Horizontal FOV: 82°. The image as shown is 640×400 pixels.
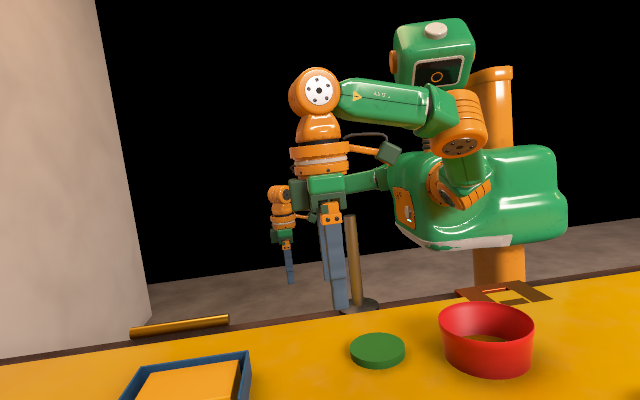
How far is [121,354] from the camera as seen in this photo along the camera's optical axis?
54.6cm

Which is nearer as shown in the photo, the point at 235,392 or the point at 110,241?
the point at 235,392

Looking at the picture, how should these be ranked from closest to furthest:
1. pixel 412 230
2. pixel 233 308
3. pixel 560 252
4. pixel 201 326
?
pixel 201 326 → pixel 412 230 → pixel 233 308 → pixel 560 252

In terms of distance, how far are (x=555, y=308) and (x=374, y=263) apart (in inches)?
104.73

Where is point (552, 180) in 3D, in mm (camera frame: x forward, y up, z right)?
(759, 40, 476)

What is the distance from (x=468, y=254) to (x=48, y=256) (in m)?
2.871

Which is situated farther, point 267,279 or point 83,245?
point 267,279

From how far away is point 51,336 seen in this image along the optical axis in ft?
5.081

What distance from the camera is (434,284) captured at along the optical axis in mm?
2577

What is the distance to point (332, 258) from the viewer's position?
397 millimetres

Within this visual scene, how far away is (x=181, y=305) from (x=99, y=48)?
179.5cm

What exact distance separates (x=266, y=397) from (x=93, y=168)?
2064 millimetres

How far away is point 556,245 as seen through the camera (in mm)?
3104

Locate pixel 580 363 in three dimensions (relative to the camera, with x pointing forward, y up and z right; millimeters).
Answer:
(411, -181, 288)

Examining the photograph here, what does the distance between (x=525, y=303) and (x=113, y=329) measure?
84.87 inches

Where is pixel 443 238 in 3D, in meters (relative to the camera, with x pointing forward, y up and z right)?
(0.753, -0.078, 0.251)

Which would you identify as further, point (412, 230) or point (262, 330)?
point (412, 230)

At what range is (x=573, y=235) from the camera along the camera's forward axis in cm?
332.1

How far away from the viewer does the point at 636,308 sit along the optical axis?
513 millimetres

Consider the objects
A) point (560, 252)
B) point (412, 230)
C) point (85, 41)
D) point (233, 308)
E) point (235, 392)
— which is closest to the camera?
point (235, 392)

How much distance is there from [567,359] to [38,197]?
6.177ft

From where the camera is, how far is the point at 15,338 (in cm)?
135.7

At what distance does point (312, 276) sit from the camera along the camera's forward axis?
301.7 centimetres
